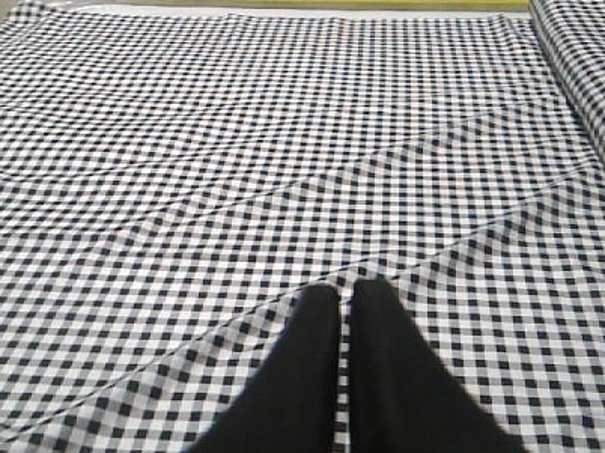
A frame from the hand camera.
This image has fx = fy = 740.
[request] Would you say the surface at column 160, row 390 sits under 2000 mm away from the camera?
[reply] Yes.
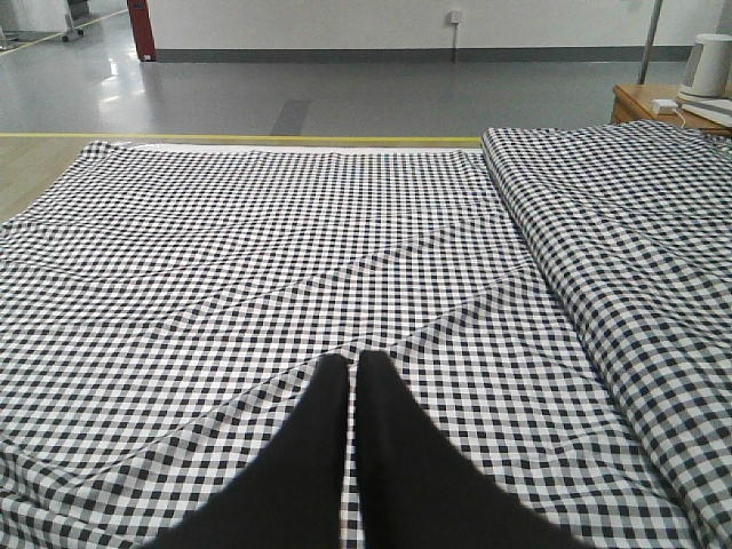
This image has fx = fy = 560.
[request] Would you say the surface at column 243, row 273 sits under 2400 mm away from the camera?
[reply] Yes.
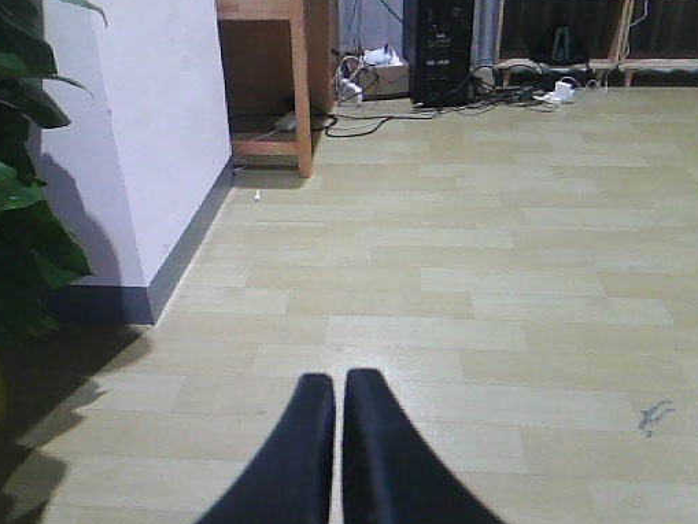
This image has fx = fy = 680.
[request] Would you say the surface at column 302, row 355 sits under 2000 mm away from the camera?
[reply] Yes.
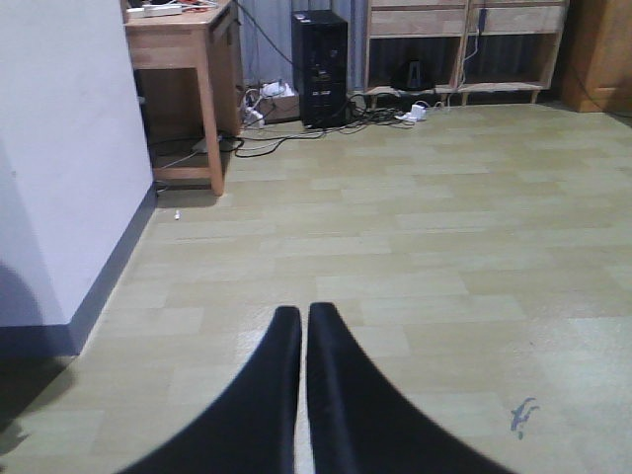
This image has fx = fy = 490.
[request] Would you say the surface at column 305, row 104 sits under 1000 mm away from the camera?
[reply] No.
